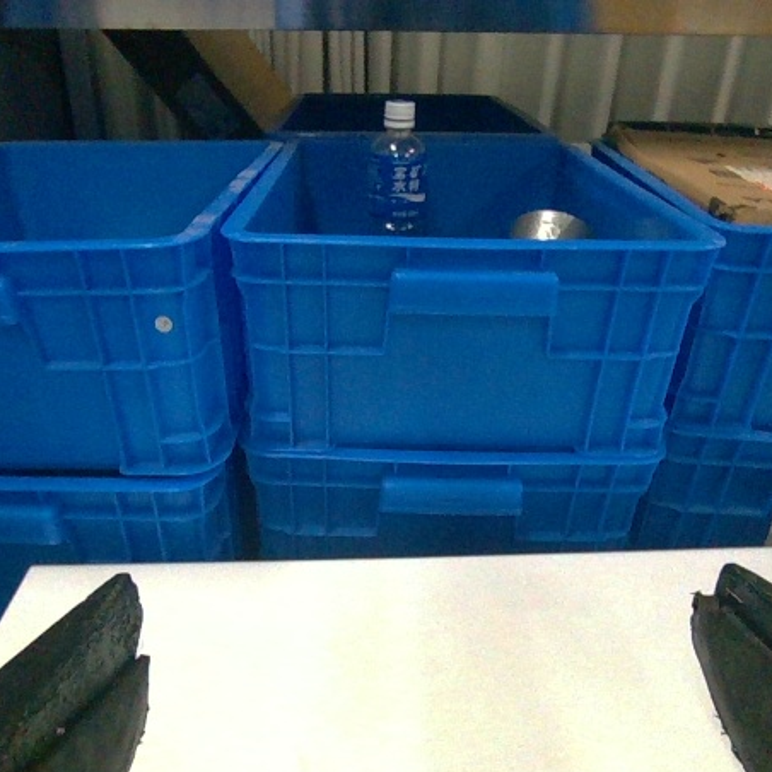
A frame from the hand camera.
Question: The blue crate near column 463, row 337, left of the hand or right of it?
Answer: I'd say right.

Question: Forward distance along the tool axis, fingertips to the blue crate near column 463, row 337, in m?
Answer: About 0.343 meters.

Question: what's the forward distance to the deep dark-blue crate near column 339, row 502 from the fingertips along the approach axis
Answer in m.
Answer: It's 0.345 meters.

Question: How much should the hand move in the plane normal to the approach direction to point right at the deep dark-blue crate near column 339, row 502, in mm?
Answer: It's 29 millimeters left and 245 millimeters down.

